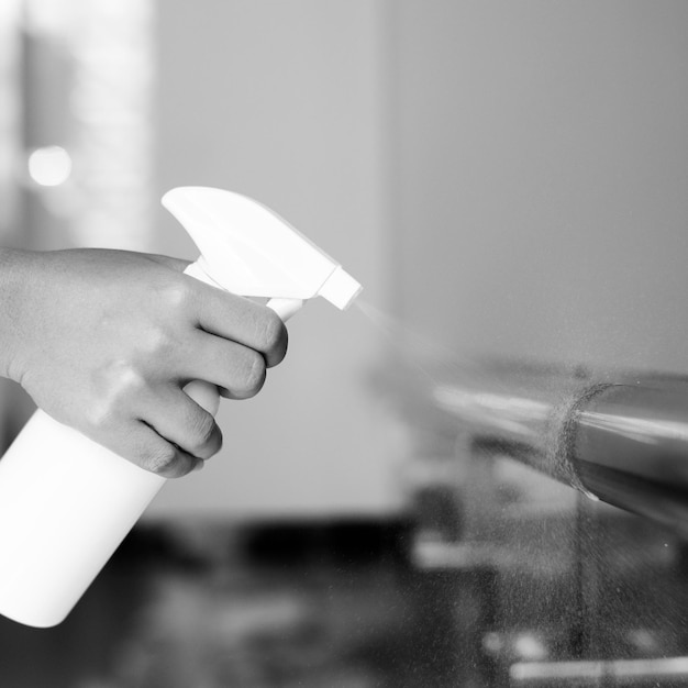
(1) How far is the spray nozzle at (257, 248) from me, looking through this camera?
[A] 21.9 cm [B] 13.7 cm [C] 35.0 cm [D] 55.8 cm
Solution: [D] 55.8 cm
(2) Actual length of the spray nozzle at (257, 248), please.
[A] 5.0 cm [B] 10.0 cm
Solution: [B] 10.0 cm
